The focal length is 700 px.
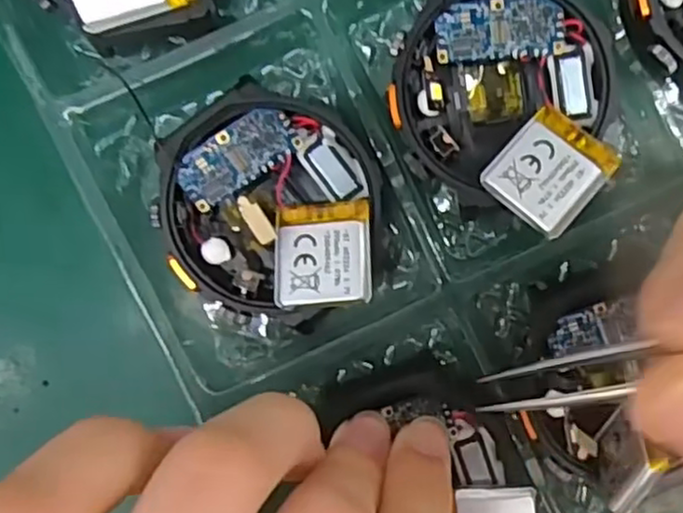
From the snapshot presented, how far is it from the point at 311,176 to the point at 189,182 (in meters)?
0.026

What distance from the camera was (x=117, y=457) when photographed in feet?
0.364

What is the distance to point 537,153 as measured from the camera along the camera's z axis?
147 mm

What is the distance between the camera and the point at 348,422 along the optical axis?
0.533ft

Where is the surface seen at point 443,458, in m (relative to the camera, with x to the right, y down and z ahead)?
(0.023, 0.045, 0.154)

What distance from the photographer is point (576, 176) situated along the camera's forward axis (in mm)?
144

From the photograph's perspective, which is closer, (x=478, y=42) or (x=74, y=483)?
(x=74, y=483)

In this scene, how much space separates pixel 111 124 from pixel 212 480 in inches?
3.62

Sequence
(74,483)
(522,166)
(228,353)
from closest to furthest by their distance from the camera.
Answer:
(74,483)
(522,166)
(228,353)

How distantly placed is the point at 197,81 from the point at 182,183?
27mm

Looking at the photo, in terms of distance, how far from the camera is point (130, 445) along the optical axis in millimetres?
113

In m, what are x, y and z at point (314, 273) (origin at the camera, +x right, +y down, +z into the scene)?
(-0.005, 0.004, 0.153)

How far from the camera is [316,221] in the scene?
156 millimetres

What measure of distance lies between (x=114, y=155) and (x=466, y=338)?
0.091 meters

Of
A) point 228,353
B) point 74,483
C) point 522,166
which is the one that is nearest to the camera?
point 74,483

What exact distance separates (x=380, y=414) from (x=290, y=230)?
0.157 ft

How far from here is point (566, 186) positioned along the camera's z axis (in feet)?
0.474

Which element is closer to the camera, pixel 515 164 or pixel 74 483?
pixel 74 483

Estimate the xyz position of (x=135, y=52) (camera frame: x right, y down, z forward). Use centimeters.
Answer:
(-4.6, -4.6, 16.8)

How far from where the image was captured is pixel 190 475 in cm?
10.6

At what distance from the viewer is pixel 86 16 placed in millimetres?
152
